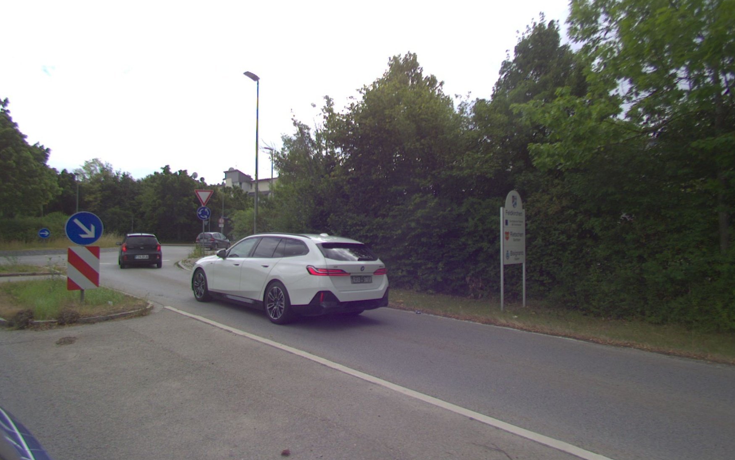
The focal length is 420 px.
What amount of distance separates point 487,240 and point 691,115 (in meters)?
4.68

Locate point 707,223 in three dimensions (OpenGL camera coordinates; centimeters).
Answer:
(601, 11, -770)

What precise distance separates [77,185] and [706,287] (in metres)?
64.0

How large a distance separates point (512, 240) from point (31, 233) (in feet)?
99.5

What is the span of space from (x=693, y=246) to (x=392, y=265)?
5.54 metres

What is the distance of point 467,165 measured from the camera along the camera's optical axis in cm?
987

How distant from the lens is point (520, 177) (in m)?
11.1

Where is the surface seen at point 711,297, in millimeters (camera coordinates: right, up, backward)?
(5980, -1128, -7599)

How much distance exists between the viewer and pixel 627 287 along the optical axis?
27.9 ft

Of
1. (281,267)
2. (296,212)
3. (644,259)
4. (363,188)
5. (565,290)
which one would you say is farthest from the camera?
(296,212)

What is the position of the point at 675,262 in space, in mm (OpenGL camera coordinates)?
(5486, -552, -7732)

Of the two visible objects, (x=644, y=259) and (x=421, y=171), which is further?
(x=421, y=171)

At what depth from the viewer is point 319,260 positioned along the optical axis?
638cm

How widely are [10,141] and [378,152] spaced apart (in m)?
26.6

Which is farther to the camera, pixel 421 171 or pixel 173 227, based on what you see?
pixel 173 227

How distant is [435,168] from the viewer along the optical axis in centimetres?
1288

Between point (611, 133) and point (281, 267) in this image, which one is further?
point (611, 133)

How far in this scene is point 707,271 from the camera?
25.5 ft

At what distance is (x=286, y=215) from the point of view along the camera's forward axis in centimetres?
1527

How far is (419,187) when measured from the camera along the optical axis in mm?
11755

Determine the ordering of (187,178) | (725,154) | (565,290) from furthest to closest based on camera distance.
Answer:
(187,178), (565,290), (725,154)

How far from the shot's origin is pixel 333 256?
627cm

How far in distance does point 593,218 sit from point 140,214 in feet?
183
